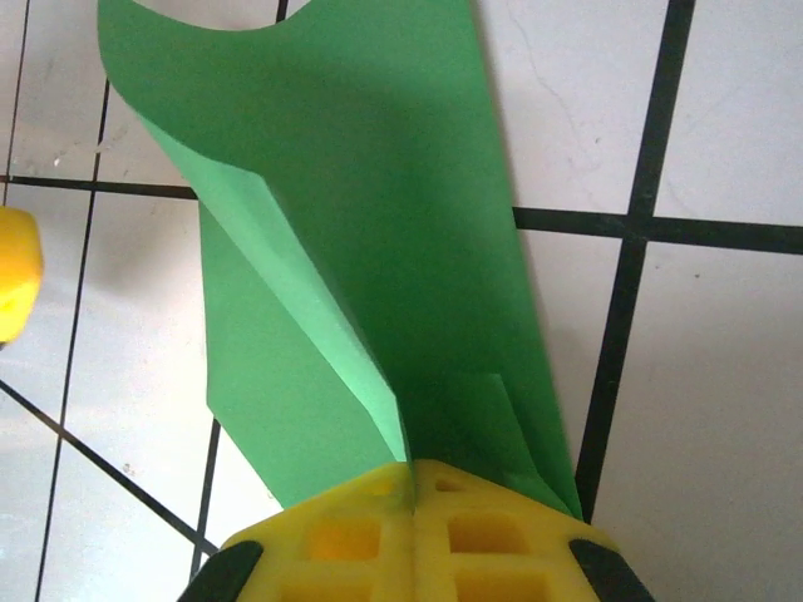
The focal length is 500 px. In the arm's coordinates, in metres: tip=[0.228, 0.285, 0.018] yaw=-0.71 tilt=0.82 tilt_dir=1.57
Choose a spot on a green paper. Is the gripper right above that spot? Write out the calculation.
Green paper: pixel (330, 134)
Where the gripper would land: (435, 480)
Offset right in the image ≈ -0.019 m
Offset up in the image ≈ 0.076 m
Image right, in the arm's axes = (cos(yaw), sin(yaw)) = (cos(-0.71), sin(-0.71)) = (0.758, -0.652)
Image up, in the arm's axes = (-sin(yaw), cos(yaw)) = (0.652, 0.758)
Move = offset right · image right + offset up · image up = -0.019 · (0.758, -0.652) + 0.076 · (0.652, 0.758) = (0.035, 0.070) m
New position = tip + move = (0.228, 0.285) + (0.035, 0.070) = (0.263, 0.355) m
Distance to move = √(0.035² + 0.070²) = 0.078 m
Lined up (within 0.02 m)? 0.078 ≥ 0.02, so no
